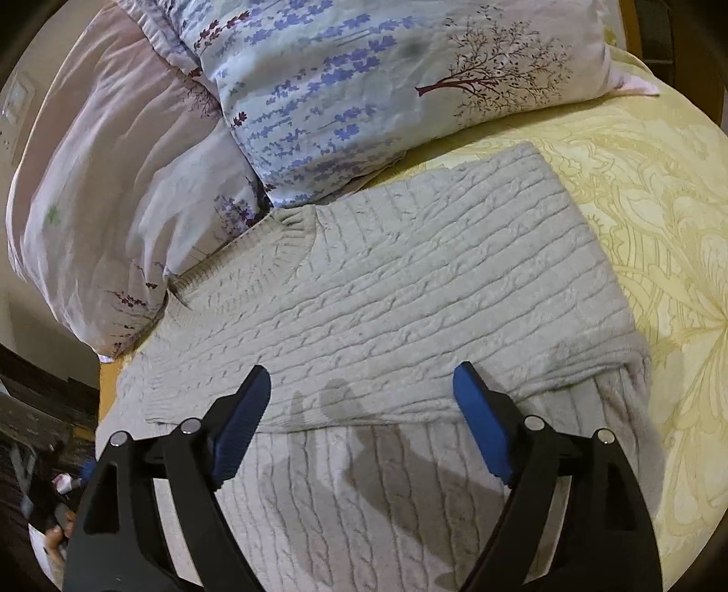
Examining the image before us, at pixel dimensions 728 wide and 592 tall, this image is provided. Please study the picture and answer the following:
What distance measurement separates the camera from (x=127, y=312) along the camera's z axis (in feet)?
0.89

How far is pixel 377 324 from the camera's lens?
0.14 metres

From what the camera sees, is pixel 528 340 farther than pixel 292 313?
No

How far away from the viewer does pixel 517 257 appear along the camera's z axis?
0.12 meters

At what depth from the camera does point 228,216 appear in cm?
22.3

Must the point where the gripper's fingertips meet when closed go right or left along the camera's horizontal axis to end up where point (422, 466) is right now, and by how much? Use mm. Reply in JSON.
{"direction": "right", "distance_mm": 25}

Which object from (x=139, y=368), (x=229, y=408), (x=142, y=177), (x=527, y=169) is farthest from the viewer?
(x=139, y=368)

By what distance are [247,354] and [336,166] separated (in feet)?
0.48

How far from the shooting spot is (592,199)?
119mm

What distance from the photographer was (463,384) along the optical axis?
99mm

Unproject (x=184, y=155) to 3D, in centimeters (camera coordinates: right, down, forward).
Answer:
(-16.1, -12.8, 19.0)

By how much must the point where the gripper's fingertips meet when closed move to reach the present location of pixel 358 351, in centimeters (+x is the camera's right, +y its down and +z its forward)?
(-0.3, -1.0, 1.0)

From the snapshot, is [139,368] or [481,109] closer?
[481,109]

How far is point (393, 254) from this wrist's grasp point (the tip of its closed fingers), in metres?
0.07

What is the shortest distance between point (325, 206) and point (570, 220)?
0.17 meters

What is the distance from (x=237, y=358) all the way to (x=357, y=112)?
0.617 ft

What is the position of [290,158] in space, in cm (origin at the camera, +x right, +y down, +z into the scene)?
(-5.2, -10.1, 18.0)

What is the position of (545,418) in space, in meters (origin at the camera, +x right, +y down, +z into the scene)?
(0.076, 0.050, 0.091)

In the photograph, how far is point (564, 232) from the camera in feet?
0.34

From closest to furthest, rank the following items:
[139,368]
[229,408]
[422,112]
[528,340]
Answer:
[229,408] < [528,340] < [422,112] < [139,368]

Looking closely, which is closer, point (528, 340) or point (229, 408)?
point (229, 408)

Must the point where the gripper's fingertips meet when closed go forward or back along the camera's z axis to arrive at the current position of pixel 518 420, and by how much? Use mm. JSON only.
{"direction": "back", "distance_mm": 57}

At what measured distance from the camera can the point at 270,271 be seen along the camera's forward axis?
212 mm

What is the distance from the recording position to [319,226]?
0.20 m

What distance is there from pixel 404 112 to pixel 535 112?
0.12 metres

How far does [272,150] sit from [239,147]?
0.189 ft

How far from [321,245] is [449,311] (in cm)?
10.6
